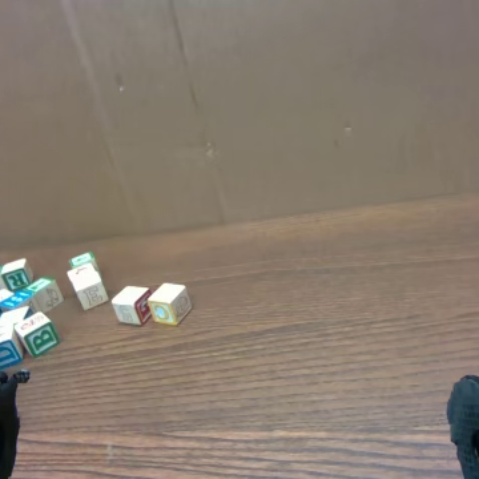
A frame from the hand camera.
the blue-lettered cube at (0, 343) offset from the jaw tips along pointing direction ... 10.7 in
left/right shift for the blue-lettered cube at (0, 343) ... Left by 9.6 in
